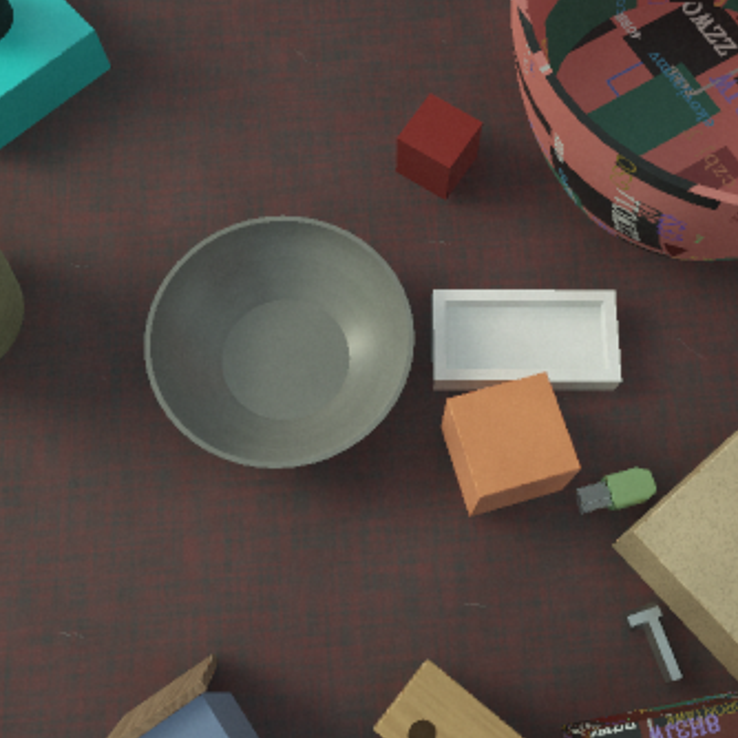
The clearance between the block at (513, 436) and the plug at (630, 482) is 0.006 m.
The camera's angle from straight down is 19 degrees.
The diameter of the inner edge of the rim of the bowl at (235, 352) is 0.125 m.
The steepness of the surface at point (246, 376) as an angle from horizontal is 0 degrees.
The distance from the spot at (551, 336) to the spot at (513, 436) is 0.082 m.
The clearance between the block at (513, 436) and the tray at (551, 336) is 0.007 m.
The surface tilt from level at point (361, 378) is 35 degrees.
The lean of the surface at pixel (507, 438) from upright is 90 degrees.
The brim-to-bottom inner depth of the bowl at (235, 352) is 0.030 m.
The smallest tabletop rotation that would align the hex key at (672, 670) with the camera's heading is 16 degrees.
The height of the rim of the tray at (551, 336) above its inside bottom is 0.009 m.
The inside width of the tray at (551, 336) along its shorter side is 0.037 m.
